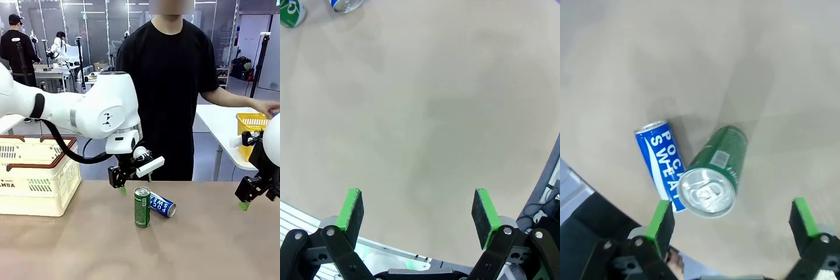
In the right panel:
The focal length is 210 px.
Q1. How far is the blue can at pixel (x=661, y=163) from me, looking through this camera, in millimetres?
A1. 284 mm

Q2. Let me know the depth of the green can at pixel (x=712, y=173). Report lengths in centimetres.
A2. 16.9 cm

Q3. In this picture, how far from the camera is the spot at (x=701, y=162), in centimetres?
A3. 18.1 cm

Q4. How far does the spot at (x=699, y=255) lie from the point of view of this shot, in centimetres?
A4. 39.6 cm

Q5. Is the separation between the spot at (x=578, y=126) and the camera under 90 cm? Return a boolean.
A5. true

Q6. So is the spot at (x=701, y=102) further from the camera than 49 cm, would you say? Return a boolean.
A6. false

